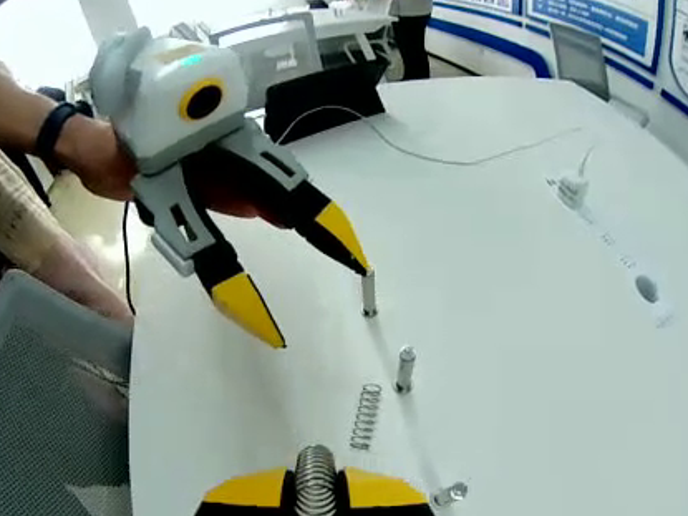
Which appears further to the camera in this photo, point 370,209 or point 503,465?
point 370,209

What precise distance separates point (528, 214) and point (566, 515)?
1.122 ft

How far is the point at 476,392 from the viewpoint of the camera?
256 mm

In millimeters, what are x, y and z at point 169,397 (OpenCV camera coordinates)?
(-160, 125, 272)

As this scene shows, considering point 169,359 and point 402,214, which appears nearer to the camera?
point 169,359

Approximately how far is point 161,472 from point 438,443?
0.754ft

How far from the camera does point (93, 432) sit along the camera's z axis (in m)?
0.248

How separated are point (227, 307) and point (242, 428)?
13.8 centimetres

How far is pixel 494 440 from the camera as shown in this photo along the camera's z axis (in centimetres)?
22.6

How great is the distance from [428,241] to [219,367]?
0.254 m

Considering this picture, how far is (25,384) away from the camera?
0.205 m

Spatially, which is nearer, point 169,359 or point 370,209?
point 169,359

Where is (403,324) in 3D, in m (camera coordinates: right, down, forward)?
(0.055, 0.059, 0.308)

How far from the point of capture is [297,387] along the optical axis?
274 mm

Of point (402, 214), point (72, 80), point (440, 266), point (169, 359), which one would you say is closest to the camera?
point (169, 359)

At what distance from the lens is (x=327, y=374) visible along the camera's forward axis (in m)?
0.281

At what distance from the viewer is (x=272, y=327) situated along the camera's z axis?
7.07 inches

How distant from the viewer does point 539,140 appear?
0.541 meters

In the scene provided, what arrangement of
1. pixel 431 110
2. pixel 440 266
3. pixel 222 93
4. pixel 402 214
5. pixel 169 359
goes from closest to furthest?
pixel 222 93
pixel 169 359
pixel 440 266
pixel 402 214
pixel 431 110

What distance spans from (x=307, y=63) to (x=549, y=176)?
1.143 m

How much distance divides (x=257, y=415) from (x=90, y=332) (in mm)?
205

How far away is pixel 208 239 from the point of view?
17.8 centimetres

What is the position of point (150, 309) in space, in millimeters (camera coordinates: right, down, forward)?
(-220, 53, 349)
